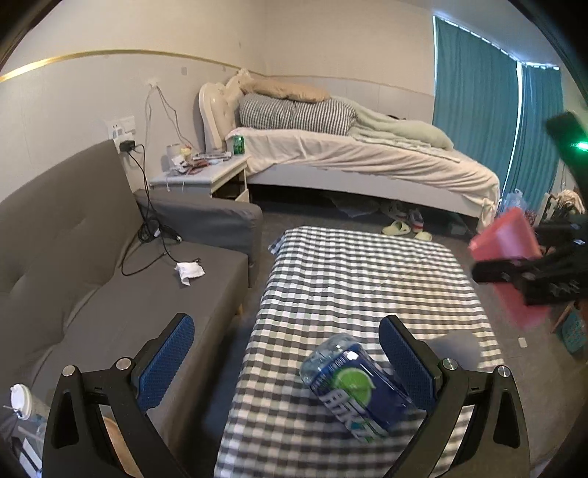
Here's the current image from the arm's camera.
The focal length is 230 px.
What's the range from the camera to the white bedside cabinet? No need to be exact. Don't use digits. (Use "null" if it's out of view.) Nine hundred thirty millimetres
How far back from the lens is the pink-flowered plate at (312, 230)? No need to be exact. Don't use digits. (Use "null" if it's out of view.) null
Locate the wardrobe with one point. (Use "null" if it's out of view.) null
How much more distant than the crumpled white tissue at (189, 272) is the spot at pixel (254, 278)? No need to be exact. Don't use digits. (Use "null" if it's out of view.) Two hundred thirty-eight millimetres
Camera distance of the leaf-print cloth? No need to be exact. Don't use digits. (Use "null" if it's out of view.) null
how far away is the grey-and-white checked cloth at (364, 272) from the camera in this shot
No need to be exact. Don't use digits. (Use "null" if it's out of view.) Three hundred eighty-two millimetres
